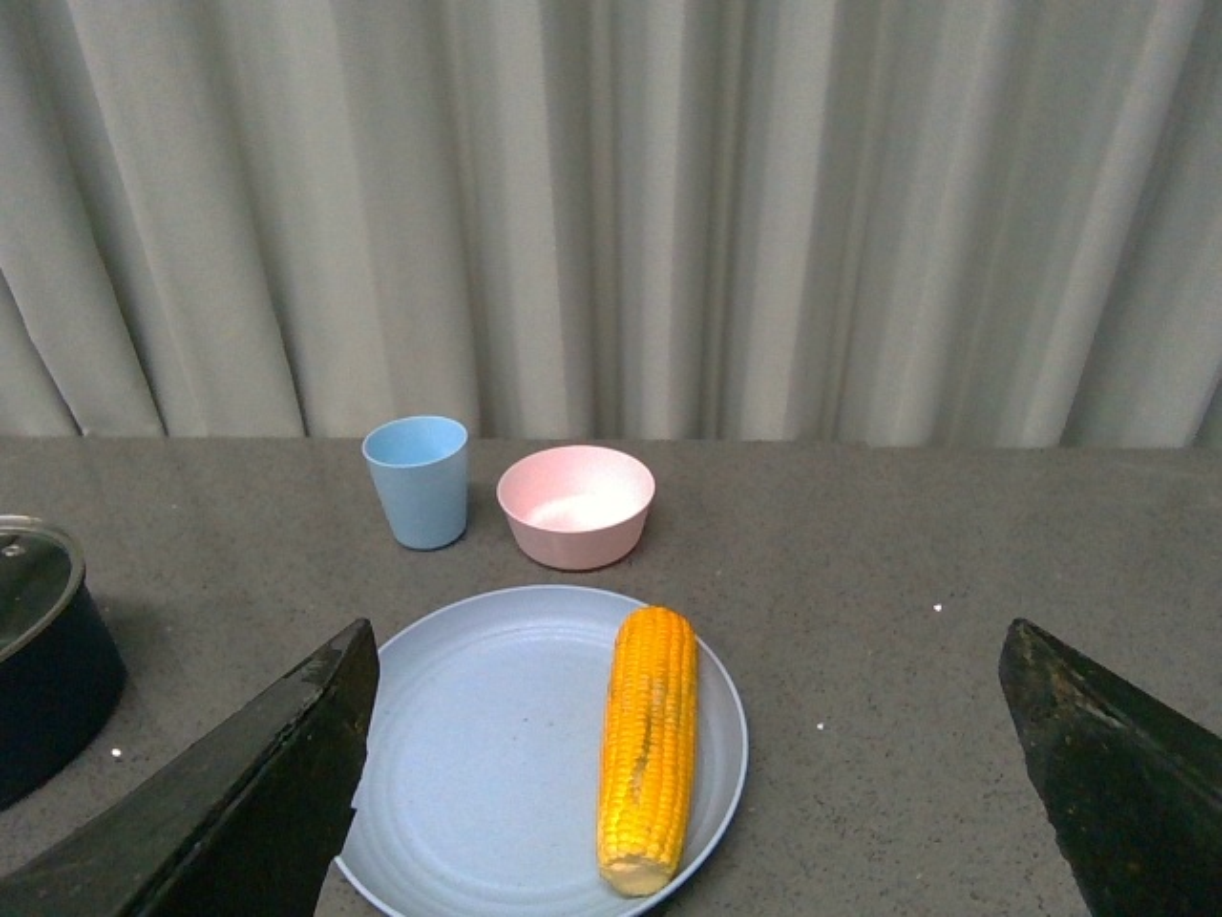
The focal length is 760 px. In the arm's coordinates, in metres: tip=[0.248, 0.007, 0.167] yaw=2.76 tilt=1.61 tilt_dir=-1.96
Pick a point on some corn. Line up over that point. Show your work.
Corn: pixel (652, 692)
Going straight down, the gripper lands: below the image
Error right in the image ≈ 0.006 m
Error up in the image ≈ 0.220 m
Image right, in the arm's axes = (cos(yaw), sin(yaw)) = (cos(2.76), sin(2.76)) = (-0.928, 0.372)
Image up, in the arm's axes = (-sin(yaw), cos(yaw)) = (-0.372, -0.928)
Move = error right × image right + error up × image up = 0.006 × (-0.928, 0.372) + 0.220 × (-0.372, -0.928) = (-0.087, -0.202) m
Goal = tip + move = (0.248, 0.007) + (-0.087, -0.202) = (0.161, -0.195) m
Length of the move = √((-0.087)² + (-0.202)²) = 0.220 m
Lined up before moving (within 0.02 m)? 0.220 ≥ 0.02, so no
